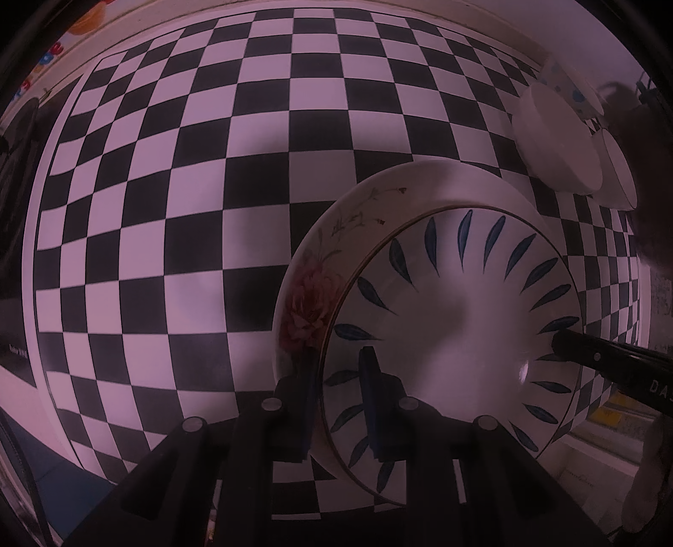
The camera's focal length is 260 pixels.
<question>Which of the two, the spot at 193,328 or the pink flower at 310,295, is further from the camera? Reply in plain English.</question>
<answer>Comparing how far the spot at 193,328 and the pink flower at 310,295 are from the camera, the farther is the spot at 193,328.</answer>
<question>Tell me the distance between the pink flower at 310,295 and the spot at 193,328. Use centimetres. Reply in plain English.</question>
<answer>From the pink flower at 310,295 to the spot at 193,328 it is 8.5cm.</answer>
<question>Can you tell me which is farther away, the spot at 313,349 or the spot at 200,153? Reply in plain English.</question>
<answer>Seen from the camera, of the spot at 313,349 and the spot at 200,153 the further one is the spot at 200,153.</answer>
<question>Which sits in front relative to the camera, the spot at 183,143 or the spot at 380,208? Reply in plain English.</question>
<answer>Measured from the camera, the closer of the spot at 183,143 and the spot at 380,208 is the spot at 380,208.</answer>
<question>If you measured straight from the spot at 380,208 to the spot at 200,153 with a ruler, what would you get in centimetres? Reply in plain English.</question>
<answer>The vector from the spot at 380,208 to the spot at 200,153 has a length of 13.1cm.</answer>
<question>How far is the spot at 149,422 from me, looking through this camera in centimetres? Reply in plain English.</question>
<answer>Seen from the camera, the spot at 149,422 lies at a depth of 13.1cm.</answer>
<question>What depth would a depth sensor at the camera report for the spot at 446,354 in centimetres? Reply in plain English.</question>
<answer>Looking through the camera, the spot at 446,354 is about 14.3cm away.</answer>
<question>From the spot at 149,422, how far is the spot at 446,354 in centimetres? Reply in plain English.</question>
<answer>distance from the spot at 149,422 to the spot at 446,354 is roughly 21.5cm</answer>
